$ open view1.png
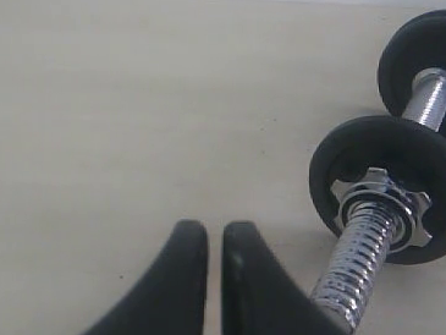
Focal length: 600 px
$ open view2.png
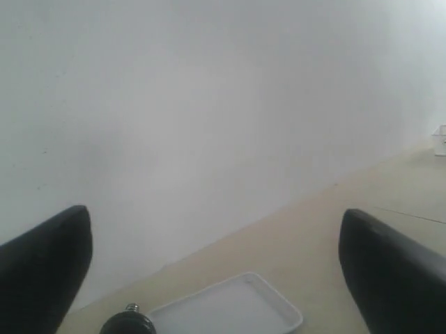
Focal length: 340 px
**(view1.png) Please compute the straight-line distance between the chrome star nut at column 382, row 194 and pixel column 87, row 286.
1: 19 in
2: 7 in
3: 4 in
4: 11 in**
2

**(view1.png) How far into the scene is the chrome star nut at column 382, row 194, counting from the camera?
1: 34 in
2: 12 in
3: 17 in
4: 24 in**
2

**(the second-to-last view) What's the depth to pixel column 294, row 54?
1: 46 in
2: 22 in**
2

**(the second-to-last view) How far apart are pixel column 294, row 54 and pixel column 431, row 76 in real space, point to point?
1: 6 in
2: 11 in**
1

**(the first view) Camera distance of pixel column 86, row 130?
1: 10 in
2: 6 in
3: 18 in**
3

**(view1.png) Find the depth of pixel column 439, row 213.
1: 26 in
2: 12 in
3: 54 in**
2

